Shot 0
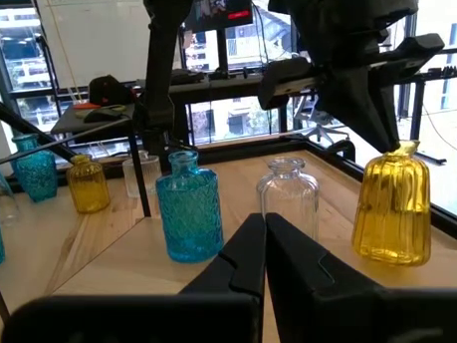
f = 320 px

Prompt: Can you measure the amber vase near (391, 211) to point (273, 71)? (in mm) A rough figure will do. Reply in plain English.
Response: Around 160 mm.

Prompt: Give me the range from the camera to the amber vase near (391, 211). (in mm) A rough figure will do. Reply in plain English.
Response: 285 mm, roughly.

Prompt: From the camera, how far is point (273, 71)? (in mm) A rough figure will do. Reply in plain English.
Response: Depth: 270 mm.

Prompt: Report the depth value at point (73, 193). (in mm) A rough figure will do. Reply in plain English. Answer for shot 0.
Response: Approximately 574 mm.

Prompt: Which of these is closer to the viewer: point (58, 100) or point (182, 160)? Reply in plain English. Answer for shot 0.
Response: It's point (182, 160).

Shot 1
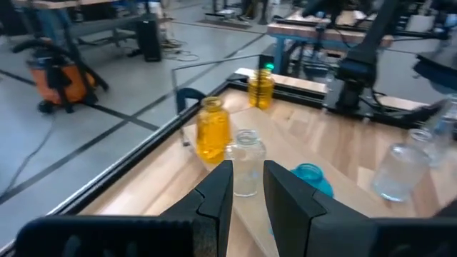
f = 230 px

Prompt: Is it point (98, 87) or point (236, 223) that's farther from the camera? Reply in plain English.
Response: Point (98, 87) is deeper.

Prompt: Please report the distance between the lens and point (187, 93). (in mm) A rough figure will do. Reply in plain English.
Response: Around 661 mm.

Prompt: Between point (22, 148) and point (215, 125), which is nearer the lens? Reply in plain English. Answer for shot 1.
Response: It's point (215, 125).

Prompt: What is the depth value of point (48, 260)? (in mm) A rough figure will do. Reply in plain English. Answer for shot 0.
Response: Roughly 450 mm from the viewpoint.

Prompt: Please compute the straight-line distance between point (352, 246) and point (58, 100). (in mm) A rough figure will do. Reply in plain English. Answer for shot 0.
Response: Looks like 3408 mm.

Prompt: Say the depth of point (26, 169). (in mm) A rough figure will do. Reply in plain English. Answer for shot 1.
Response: It's about 1611 mm away.

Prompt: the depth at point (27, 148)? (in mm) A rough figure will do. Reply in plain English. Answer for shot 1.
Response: It's roughly 1803 mm from the lens.

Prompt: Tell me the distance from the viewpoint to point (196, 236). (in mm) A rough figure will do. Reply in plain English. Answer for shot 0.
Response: Estimated at 332 mm.

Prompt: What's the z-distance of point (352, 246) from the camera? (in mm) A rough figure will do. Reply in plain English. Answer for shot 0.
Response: About 336 mm from the camera.

